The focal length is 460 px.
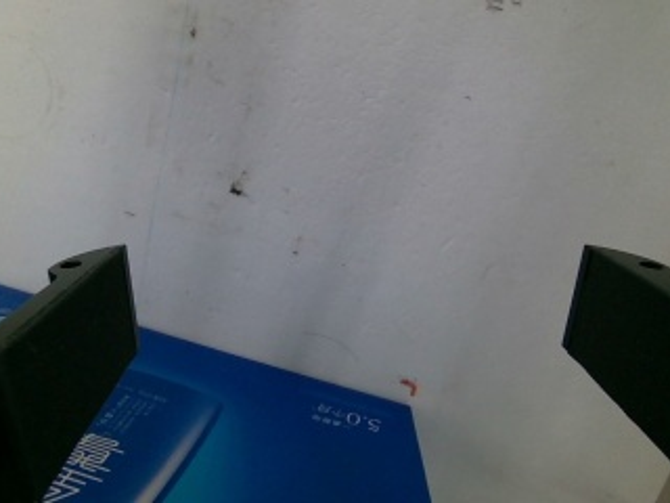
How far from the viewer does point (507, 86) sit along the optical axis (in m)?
0.211

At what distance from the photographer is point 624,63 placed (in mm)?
208

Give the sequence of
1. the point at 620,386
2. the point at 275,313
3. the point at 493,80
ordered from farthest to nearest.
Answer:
the point at 275,313, the point at 493,80, the point at 620,386

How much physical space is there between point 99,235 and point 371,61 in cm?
16.2

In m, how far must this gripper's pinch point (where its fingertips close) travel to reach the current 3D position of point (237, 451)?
0.100

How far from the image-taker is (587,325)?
0.096 metres

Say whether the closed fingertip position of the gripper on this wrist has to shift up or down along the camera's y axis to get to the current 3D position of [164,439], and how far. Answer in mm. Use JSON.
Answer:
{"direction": "down", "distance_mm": 63}

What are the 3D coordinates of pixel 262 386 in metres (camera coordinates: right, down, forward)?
(-0.036, 0.066, 0.221)

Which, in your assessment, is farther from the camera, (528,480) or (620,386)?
(528,480)

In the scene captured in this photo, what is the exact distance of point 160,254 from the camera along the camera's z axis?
0.759 ft

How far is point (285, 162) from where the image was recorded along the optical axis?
0.723ft

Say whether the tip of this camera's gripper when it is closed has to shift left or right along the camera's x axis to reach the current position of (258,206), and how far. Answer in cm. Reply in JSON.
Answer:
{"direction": "left", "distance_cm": 4.2}

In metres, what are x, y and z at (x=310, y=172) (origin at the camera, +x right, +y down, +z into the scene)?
(-0.012, -0.038, 0.221)

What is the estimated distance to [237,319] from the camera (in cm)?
23.7

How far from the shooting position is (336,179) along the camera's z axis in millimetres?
221

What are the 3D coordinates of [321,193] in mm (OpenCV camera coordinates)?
(-7, -28, 223)

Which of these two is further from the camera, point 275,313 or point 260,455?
point 275,313

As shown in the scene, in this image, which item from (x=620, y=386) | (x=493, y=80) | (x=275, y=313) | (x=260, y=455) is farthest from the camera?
(x=275, y=313)

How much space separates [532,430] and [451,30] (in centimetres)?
20.5

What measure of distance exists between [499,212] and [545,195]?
0.88 inches

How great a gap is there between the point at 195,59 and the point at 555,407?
0.827 feet

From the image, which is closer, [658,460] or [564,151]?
[564,151]

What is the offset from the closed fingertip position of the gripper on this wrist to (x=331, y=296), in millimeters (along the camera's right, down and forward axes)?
(-5, 16, 120)

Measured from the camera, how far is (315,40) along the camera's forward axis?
8.23 inches

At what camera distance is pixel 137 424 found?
170mm

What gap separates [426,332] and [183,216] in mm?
137

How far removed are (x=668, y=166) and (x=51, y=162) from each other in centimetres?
29.9
